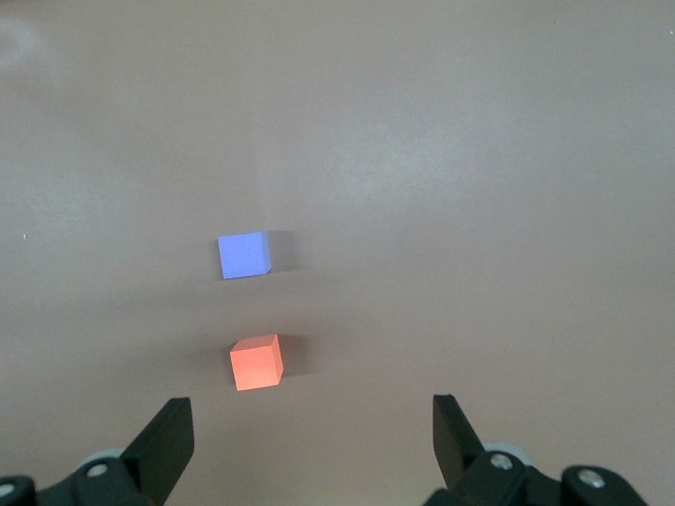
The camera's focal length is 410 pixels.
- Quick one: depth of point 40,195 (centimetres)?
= 62.3
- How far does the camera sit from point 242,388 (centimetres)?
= 59.6
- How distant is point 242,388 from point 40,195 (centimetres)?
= 42.9
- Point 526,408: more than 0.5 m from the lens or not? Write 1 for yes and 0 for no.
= 1
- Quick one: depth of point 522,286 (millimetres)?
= 642
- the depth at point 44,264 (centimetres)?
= 63.5
